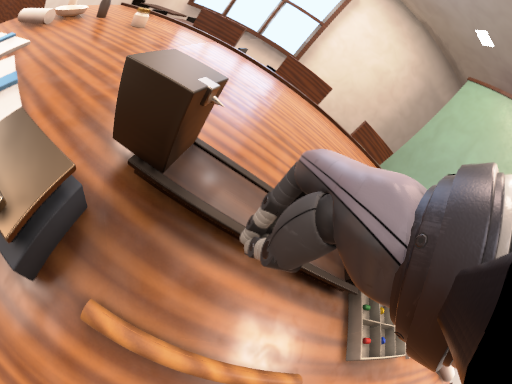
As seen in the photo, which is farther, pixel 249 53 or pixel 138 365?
pixel 249 53

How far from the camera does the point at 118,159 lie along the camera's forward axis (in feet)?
0.648

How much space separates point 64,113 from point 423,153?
3.056m

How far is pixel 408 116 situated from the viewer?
296.9 centimetres

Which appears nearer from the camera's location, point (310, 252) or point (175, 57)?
point (310, 252)

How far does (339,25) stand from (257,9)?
4.853 feet

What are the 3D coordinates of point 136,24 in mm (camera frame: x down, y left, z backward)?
(-691, 493, -477)

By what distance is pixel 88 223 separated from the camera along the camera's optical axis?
0.139 m

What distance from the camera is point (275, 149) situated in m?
0.427

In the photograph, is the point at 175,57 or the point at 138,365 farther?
the point at 175,57

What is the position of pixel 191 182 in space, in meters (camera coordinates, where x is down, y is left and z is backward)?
(-0.011, 0.072, -0.207)

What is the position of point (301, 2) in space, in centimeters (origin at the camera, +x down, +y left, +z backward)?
(-323.7, -77.7, -212.1)

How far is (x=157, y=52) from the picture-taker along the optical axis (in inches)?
5.54

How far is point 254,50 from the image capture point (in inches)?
118.04

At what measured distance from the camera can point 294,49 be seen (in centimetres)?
275.3

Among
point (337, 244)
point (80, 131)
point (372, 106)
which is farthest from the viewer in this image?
point (372, 106)

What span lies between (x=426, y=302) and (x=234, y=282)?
19.8 cm

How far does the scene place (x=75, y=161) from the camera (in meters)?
0.158

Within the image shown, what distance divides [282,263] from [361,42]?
4.047 metres

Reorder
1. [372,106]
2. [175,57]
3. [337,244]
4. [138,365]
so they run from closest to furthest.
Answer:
[337,244]
[138,365]
[175,57]
[372,106]

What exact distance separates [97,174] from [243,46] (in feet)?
12.902

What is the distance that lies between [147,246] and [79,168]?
12.6 centimetres

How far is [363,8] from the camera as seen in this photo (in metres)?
1.939
